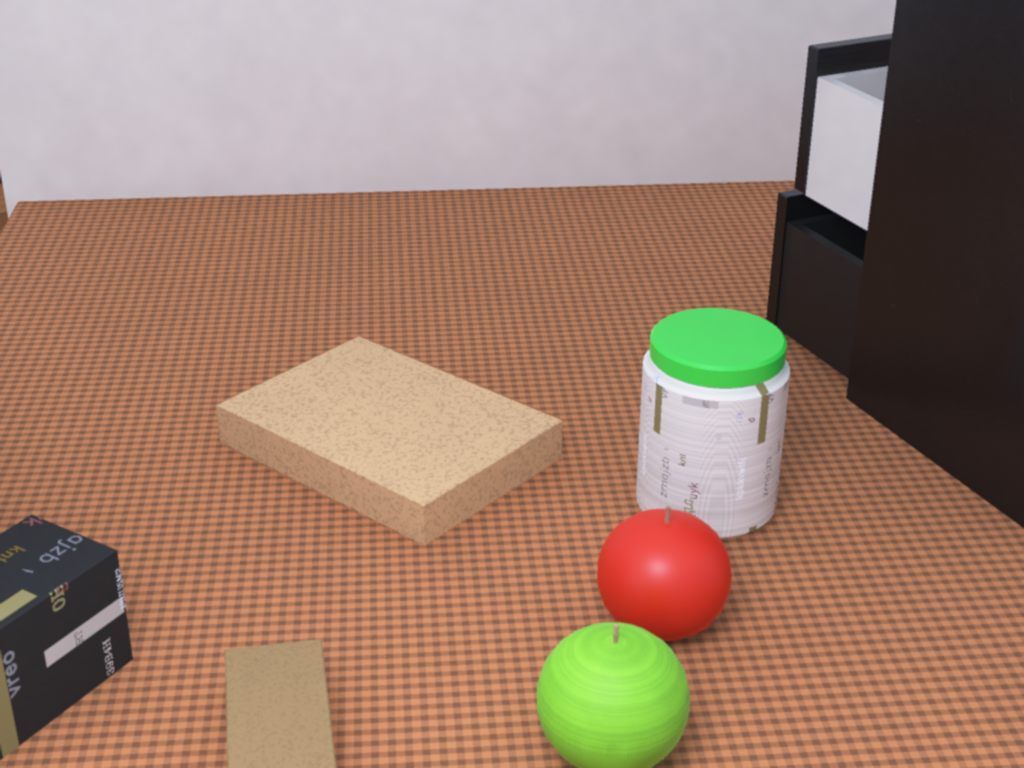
Query: Estimate the distance between the camera and the jar located at [713, 418]. Round it.
Result: 35 in.
Query: Find the depth of the spot at pixel [663, 612]. Round it.
Result: 32 in.
Query: Please tell me the depth of the box located at [391, 437] as seen from the camera. Round it.
Result: 39 in.
Query: The jar located at [713, 418] from the box located at [391, 437], distance? Round it.
Result: 9 in.
